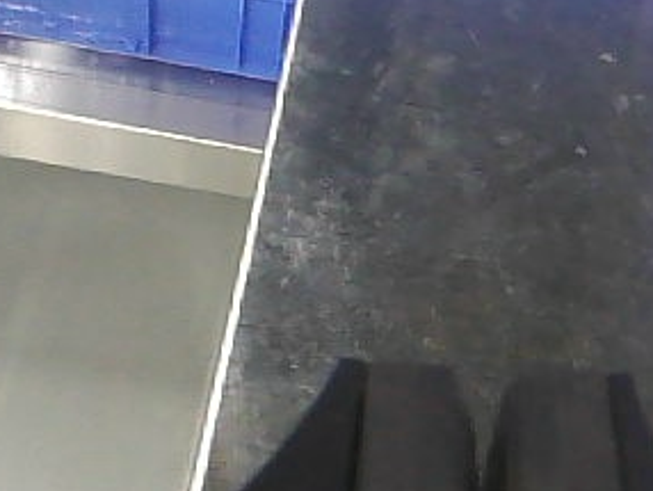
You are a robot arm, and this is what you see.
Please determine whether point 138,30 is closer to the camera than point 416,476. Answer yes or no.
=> No.
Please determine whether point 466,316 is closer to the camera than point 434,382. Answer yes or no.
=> No.
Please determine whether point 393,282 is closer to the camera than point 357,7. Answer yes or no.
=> Yes.
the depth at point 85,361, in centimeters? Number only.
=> 117.6
